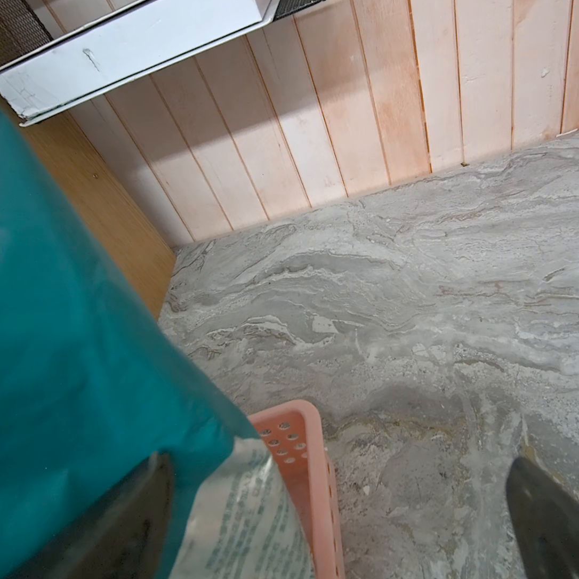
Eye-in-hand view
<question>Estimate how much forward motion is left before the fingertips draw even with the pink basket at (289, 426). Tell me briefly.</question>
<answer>About 12.6 centimeters, forward only.</answer>
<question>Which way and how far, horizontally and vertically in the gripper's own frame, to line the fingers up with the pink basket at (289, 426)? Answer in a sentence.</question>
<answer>It's 3.8 centimeters to the left and 12.5 centimeters down.</answer>
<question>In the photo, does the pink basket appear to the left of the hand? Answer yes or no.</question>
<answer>yes</answer>
